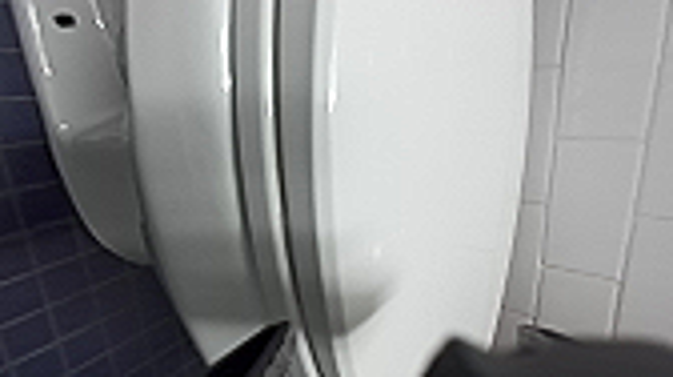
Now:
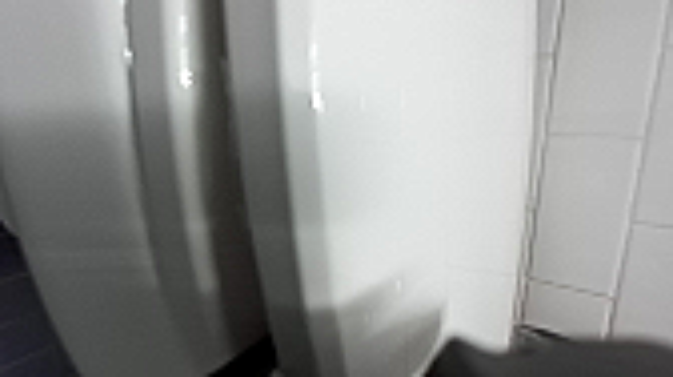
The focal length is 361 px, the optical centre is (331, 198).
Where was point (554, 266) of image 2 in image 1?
[565, 255]
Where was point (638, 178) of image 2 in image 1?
[641, 176]
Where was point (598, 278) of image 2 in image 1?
[604, 263]
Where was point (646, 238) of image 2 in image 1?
[649, 229]
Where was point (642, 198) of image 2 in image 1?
[645, 193]
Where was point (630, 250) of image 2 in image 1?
[634, 240]
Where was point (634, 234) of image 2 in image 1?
[638, 226]
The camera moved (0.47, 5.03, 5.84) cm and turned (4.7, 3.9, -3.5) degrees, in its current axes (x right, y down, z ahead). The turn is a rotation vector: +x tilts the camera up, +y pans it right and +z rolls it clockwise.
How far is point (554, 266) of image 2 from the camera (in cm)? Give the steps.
Match in image 1: (565, 255)
Lens distortion: small
With the camera's turn undone = (565, 255) rotated by (-4.7, -3.9, 3.5) degrees = (531, 296)
Parallax in y = 296 - 266 = 30 px
Pixels from centre = 296 - 198 = 98 px
Depth = (focal length · move down - pixels from centre · move ahead) / parallax = (361 · 5.03 - 98 · 5.84) / 30 = (1815.83 - 572.32) / 30 = 1243.51 / 30 = 41.5 cm
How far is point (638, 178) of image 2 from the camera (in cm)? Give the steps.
Match in image 1: (641, 176)
Lens distortion: small
With the camera's turn undone = (641, 176) rotated by (-4.7, -3.9, 3.5) degrees = (601, 223)
Parallax in y = 223 - 178 = 45 px
Pixels from centre = 223 - 198 = 25 px
Depth = (focal length · move down - pixels from centre · move ahead) / parallax = (361 · 5.03 - 25 · 5.84) / 45 = (1815.83 - 146) / 45 = 1669.83 / 45 = 37.1 cm
